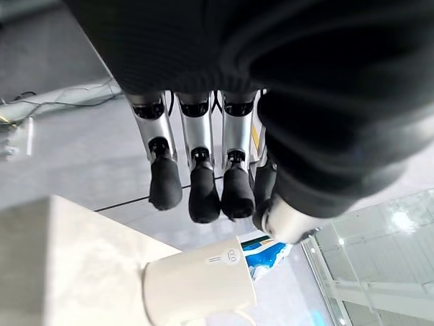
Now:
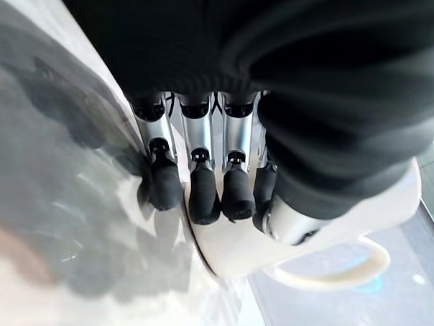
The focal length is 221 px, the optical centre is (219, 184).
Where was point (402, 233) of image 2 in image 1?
[306, 302]
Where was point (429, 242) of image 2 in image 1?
[322, 310]
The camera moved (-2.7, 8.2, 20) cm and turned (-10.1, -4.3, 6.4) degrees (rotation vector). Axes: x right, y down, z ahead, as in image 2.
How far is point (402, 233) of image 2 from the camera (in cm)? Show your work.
In image 1: (306, 302)
Lens distortion: small
Corrected for the turn = (306, 302) rotated by (10.1, 4.3, -6.4) degrees = (329, 248)
Disparity in x = 329 − 402 = -73 px
Pixels from centre = 329 − 219 = 110 px
Depth = (focal length × move right − pixels from centre × move ahead) ÷ disparity = (221 × (-2.7) − 110 × 20) ÷ (-73) = (-596.7 − 2200) ÷ (-73) = -2796.7 ÷ (-73) = 38.3 cm
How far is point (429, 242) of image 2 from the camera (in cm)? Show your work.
In image 1: (322, 310)
Lens distortion: small
Corrected for the turn = (322, 310) rotated by (10.1, 4.3, -6.4) degrees = (345, 254)
Disparity in x = 345 − 429 = -84 px
Pixels from centre = 345 − 219 = 126 px
Depth = (focal length × move right − pixels from centre × move ahead) ÷ disparity = (221 × (-2.7) − 126 × 20) ÷ (-84) = (-596.7 − 2520) ÷ (-84) = -3116.7 ÷ (-84) = 37.1 cm
